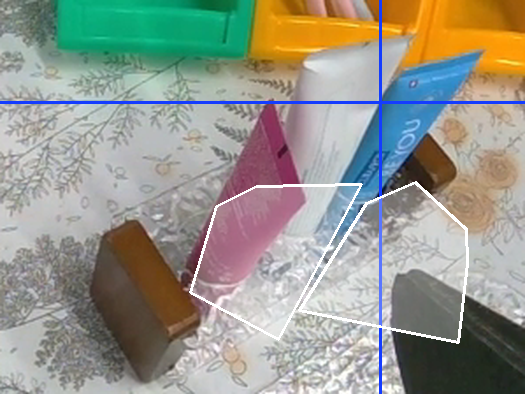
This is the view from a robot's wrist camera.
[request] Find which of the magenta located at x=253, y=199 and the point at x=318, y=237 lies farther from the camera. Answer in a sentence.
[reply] In this photo, of the magenta located at x=253, y=199 and the point at x=318, y=237, the more distant one is the point at x=318, y=237.
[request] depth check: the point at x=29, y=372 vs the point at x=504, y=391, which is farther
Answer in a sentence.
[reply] Of the point at x=29, y=372 and the point at x=504, y=391, the camera is farther from the point at x=29, y=372.
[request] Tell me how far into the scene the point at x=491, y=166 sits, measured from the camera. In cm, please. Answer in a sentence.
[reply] From the viewpoint of this photo, the point at x=491, y=166 is 53.2 centimetres away.
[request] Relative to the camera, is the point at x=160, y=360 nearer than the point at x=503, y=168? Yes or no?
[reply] Yes
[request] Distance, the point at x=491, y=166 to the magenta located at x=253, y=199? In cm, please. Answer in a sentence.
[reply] The distance from the point at x=491, y=166 to the magenta located at x=253, y=199 is 27.5 centimetres.
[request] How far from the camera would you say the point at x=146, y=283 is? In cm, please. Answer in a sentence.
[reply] The point at x=146, y=283 is at a depth of 33.6 centimetres.
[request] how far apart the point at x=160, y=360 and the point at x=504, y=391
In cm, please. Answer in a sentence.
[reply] The point at x=504, y=391 lies at a distance from the point at x=160, y=360 of about 26.8 centimetres.
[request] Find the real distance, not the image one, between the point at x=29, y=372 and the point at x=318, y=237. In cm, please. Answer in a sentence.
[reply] The 3D distance between the point at x=29, y=372 and the point at x=318, y=237 comes to 18.6 centimetres.
